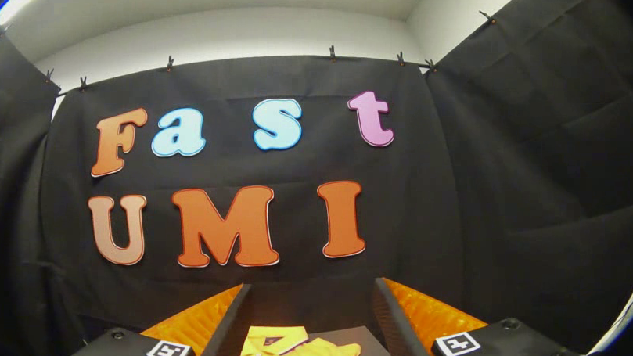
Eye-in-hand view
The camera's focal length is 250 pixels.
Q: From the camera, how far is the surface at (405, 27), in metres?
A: It's about 1.972 m away.
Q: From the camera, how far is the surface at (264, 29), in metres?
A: It's about 1.648 m away.
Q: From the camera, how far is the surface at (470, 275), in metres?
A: It's about 0.879 m away.
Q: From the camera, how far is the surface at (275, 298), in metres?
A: It's about 0.804 m away.
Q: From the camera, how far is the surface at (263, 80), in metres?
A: It's about 0.997 m away.
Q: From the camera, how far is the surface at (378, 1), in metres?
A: It's about 1.731 m away.
